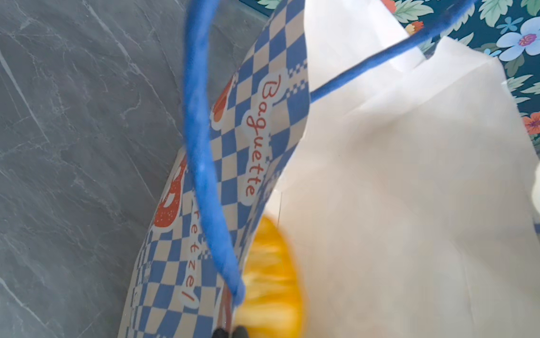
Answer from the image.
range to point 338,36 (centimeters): 19.6
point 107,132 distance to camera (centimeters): 34.3
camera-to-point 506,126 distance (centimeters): 19.7
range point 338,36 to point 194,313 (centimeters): 16.3
